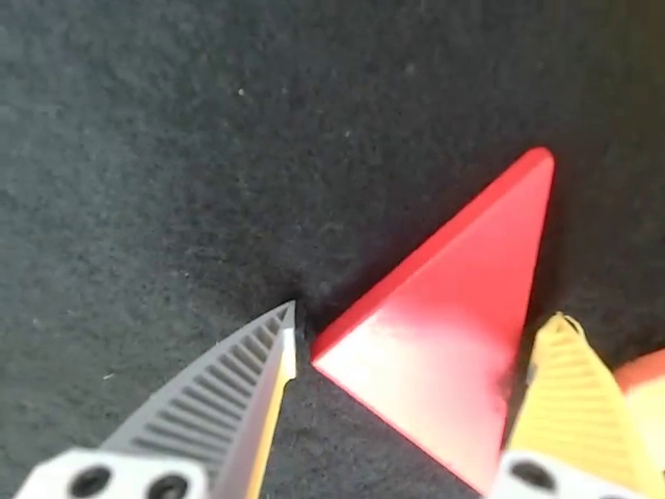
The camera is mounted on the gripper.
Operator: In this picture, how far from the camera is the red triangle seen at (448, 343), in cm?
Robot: 11.1
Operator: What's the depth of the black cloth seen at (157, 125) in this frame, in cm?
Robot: 9.8
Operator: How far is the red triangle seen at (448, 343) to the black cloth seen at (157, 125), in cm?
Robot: 8.1
